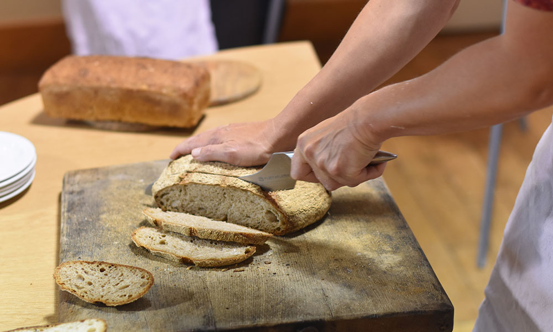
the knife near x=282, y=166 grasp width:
4.7 cm
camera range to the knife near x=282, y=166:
105.7 cm
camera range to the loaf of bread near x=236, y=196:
108.2 cm
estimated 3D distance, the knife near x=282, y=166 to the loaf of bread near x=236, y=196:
7.7 cm
